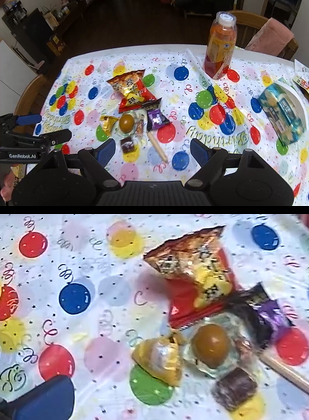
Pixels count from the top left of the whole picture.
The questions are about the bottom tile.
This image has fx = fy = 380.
1. Is the dark brown candy @ (234, 385)'s width under 2.1 centimeters?
No
2. Estimate depth: the purple wrapper @ (267, 314). Use a full sentence.
Looking through the camera, the purple wrapper @ (267, 314) is about 41.1 centimeters away.
3. What's the depth to the dark brown candy @ (234, 385)? Use a full sentence.
The picture puts the dark brown candy @ (234, 385) at a depth of 36.2 centimeters.
4. What is the true 3D distance from the purple wrapper @ (267, 314) to the dark brown candy @ (234, 385)? Use a full sentence.
A string stretched from the purple wrapper @ (267, 314) to the dark brown candy @ (234, 385) would measure 9.3 centimeters.
